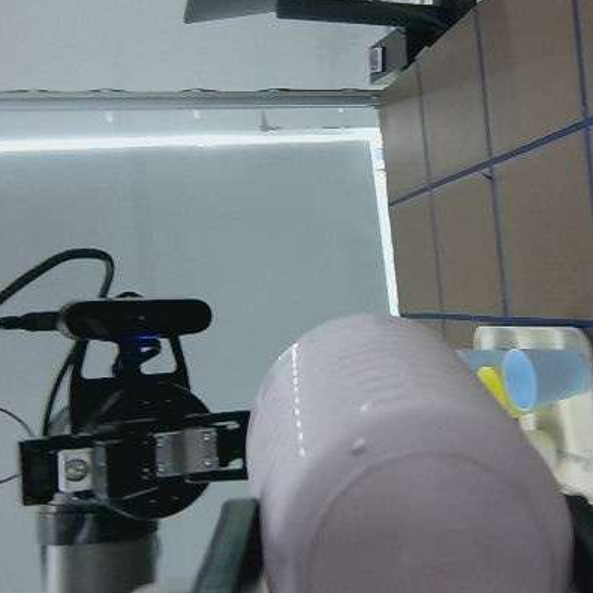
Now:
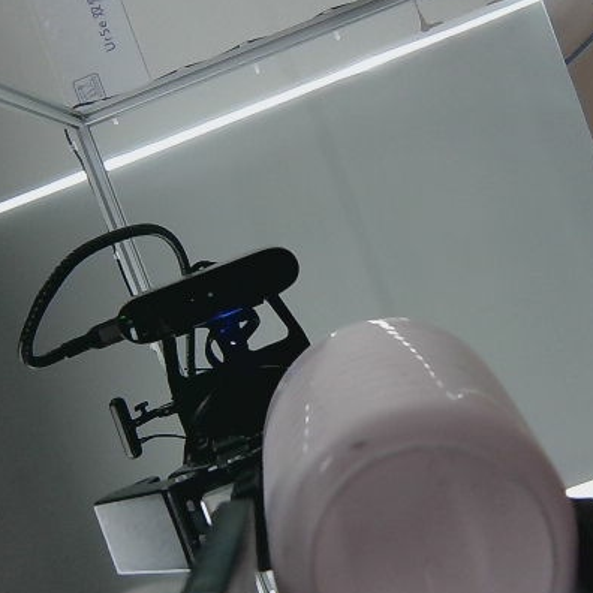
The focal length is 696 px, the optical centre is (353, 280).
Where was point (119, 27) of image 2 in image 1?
out of view
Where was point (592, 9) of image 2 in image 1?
[421, 172]
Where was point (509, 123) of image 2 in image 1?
[316, 235]
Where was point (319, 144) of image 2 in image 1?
[132, 199]
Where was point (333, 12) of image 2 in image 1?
[200, 94]
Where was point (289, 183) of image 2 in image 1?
[90, 228]
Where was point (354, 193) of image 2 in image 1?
[153, 257]
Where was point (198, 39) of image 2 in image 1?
[36, 58]
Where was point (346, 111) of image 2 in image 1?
[169, 177]
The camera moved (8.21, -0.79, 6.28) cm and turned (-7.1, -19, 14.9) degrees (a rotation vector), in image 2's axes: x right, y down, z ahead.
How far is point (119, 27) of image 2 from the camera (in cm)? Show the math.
Match in image 1: out of view, so can't triangulate
Depth: about 243.4 cm
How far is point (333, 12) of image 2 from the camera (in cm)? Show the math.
Match in image 1: (200, 94)
Lens distortion: small
Without the rotation = (200, 94) rotated by (7.1, 19, -14.9) degrees = (375, 22)
Shift in x = 375 - 333 = 42 px
Pixels from centre = 375 - 353 = 22 px
Depth = (focal length * move right - pixels from centre * move ahead) / shift = (696 * 8.21 - 22 * 6.28) / 42 = (5714.16 - 138.16) / 42 = 5576 / 42 = 132.8 cm
